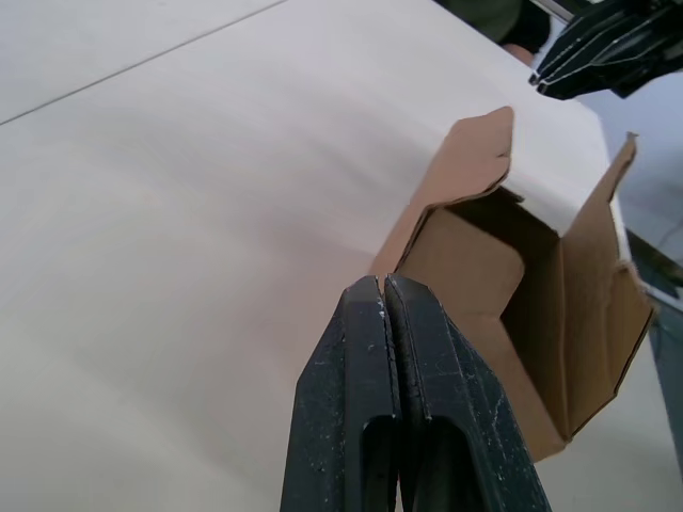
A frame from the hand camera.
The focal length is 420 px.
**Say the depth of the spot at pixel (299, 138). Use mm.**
266 millimetres.

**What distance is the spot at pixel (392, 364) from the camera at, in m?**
It's roughly 0.064 metres from the lens.

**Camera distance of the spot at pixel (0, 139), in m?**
Around 0.182 metres.

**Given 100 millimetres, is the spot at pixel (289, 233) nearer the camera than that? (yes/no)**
No

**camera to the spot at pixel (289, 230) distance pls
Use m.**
0.212 metres or so.

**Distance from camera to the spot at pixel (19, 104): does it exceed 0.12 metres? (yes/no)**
Yes

